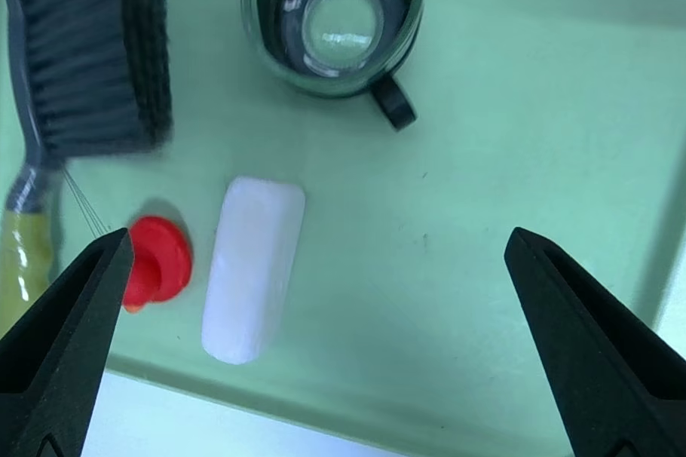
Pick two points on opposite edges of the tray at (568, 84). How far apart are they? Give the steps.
Actual size ≈ 26.5 cm
Edge pixels: (175, 113), (677, 251)
Size in the image = √((677 − 175)² + (251 − 113)²) = 521 px
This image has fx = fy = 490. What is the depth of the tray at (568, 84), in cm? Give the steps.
Distance = focal length × actual size / size in the image = 490 × 26.5 / 521 = 24.9 cm
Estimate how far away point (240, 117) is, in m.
0.274
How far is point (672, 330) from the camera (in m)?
0.236
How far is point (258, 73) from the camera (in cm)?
26.9
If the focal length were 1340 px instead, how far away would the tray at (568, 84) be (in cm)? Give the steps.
Distance = focal length × actual size / size in the image = 1340 × 26.5 / 521 = 68.2 cm
